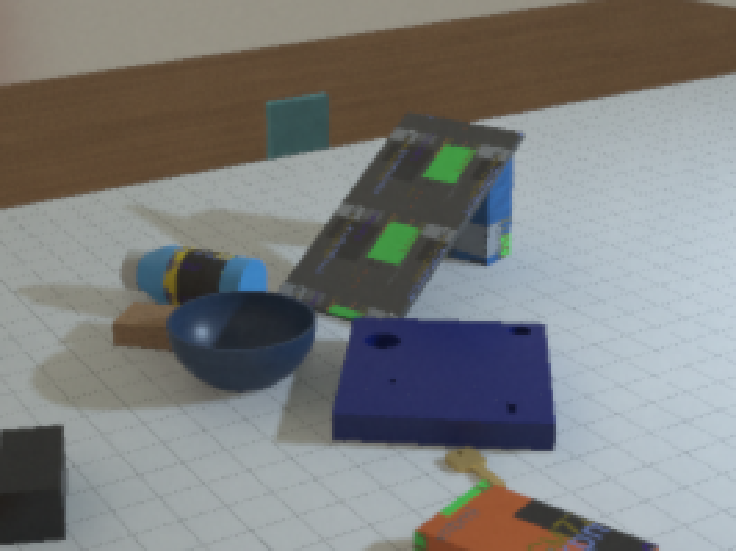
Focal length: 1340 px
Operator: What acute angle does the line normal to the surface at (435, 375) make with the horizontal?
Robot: roughly 90°
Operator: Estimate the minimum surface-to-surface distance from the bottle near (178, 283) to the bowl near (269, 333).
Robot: roughly 2.4 cm
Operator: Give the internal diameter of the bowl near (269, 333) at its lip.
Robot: roughly 8.9 cm
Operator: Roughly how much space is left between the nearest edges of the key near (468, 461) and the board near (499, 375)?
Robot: roughly 0.7 cm
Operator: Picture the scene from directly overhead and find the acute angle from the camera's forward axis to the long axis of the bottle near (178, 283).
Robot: roughly 66°
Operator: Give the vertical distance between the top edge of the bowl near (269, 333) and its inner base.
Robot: roughly 3.5 cm
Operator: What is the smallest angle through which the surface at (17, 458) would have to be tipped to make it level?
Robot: roughly 0°
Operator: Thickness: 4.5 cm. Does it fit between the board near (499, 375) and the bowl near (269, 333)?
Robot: no
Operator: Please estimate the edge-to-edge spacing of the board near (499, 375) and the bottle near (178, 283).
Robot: roughly 7.7 cm
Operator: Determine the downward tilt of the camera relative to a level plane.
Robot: roughly 22°
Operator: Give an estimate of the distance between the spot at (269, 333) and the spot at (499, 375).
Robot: roughly 15.5 cm
